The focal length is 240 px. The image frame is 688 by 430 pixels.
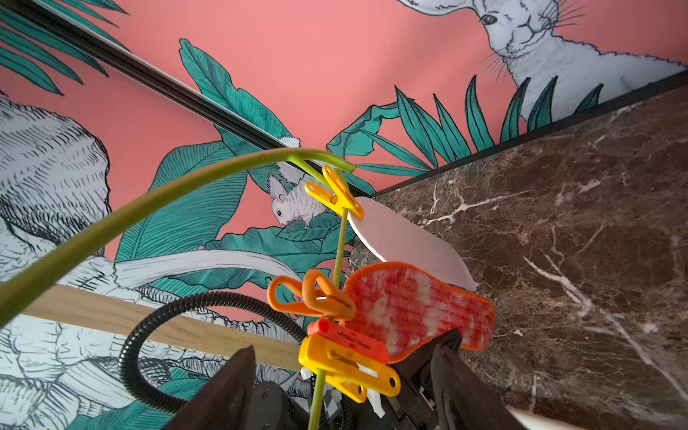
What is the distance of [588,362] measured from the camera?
0.222 metres

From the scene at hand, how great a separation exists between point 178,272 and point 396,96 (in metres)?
0.585

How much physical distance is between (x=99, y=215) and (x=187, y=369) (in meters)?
0.369

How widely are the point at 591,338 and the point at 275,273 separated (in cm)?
59.9

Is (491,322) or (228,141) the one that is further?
(228,141)

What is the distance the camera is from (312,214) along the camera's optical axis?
0.724m

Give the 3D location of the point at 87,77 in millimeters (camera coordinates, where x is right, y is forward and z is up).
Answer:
(-554, 526, 293)

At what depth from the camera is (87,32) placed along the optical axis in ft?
1.695

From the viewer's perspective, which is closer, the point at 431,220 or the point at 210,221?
the point at 431,220

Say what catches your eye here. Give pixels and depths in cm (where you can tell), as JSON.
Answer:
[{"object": "red-orange insole", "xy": [416, 305], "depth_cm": 21.1}, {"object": "hanger", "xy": [149, 201]}, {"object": "white insole", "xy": [406, 242]}]

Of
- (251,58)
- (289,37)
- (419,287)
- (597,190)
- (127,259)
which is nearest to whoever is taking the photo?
(419,287)

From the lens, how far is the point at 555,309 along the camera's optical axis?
257 mm

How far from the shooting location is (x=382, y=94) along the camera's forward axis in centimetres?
42.2

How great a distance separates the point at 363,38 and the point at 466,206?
294mm

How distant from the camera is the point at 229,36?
423mm

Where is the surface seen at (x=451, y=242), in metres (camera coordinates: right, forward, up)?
(0.187, 0.408, -0.034)

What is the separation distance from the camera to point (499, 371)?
280 mm

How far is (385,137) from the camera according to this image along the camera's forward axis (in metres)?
0.511
